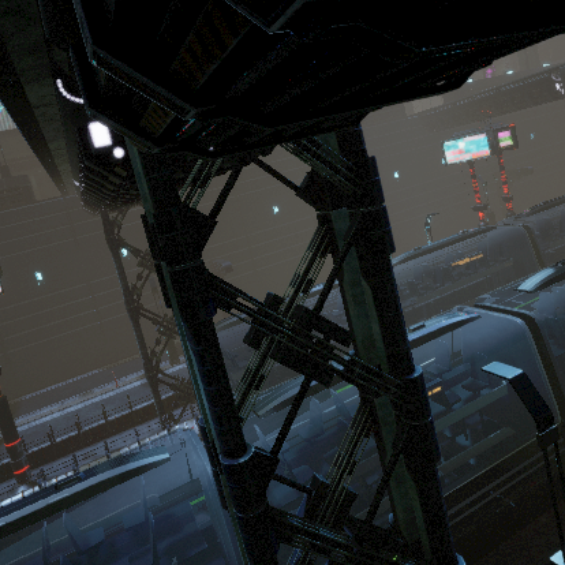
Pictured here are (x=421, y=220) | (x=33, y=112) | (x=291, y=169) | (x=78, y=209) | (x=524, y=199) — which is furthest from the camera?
(x=524, y=199)

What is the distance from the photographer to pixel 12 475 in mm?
19137

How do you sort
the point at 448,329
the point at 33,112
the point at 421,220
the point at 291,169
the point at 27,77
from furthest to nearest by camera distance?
the point at 421,220 → the point at 291,169 → the point at 448,329 → the point at 33,112 → the point at 27,77

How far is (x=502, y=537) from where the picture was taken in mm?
11684

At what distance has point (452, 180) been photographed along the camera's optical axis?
1641 inches

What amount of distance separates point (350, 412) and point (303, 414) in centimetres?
543

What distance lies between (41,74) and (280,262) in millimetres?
29343

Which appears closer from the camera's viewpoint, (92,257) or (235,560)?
(235,560)

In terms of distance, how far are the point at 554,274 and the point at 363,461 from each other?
7857 mm

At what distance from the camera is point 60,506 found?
7995mm

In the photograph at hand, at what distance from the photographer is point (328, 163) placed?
5.47 m

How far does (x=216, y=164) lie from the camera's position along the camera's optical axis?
6.02 meters

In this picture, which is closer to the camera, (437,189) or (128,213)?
(128,213)

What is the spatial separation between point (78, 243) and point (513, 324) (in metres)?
26.0

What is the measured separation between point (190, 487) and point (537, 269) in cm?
1768

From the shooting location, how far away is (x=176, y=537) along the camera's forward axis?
31.0 feet

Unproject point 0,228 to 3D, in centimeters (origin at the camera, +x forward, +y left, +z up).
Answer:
(2632, 1806, 350)

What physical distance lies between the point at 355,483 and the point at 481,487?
3.04 metres

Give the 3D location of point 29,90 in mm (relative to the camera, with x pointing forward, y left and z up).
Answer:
(6438, 4106, 3111)

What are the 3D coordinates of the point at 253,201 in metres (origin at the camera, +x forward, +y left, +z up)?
(33.41, 2.36, 6.47)

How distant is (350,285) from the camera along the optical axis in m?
6.71

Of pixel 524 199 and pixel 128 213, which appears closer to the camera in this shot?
pixel 128 213

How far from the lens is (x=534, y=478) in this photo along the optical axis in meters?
11.7
